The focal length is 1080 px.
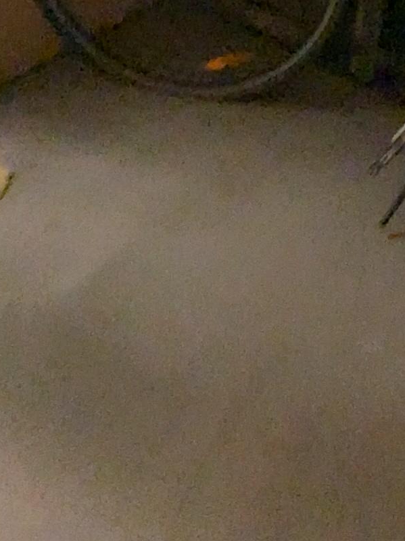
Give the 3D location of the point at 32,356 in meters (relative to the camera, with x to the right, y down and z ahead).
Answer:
(-0.27, 0.13, 1.74)

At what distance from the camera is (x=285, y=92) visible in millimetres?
2346

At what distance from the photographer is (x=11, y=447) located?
5.30 ft

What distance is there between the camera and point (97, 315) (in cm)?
181

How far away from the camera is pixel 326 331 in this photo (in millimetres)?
1799

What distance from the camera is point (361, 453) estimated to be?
1.62 m

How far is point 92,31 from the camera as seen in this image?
2426 mm

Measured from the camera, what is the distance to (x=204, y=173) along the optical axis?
2098mm

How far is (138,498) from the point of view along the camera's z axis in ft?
5.10

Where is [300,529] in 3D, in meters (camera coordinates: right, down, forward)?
(0.14, 0.35, 1.52)

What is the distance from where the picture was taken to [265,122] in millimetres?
2234
